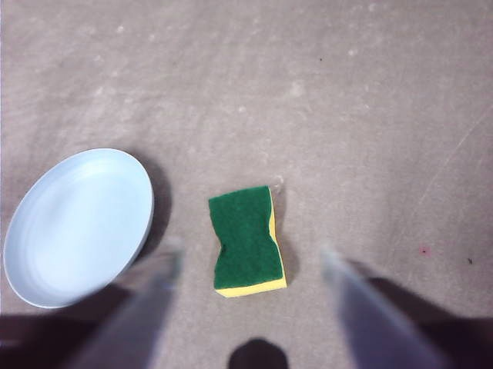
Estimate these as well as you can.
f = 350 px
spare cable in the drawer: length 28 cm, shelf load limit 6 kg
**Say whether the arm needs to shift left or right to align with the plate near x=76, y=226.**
left

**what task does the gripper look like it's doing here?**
It looks like it's about to pick up the sponge, possibly to put it on the plate or wipe the plate.

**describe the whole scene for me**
The camera looks down at a worn grayish-brown surface with a few scuffs and a small reddish spot on the right. A sponge with a dark green top and yellow underside sits near the middle, and a pale bluish-white plate is on the left. Dark, out-of-focus gripper fingers come in from the bottom.

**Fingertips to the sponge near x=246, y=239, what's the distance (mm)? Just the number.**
212

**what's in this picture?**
A green and yellow sponge and a pale plate on a grayish-brown surface, with blurry dark gripper fingers at the bottom edge.

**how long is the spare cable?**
28 cm

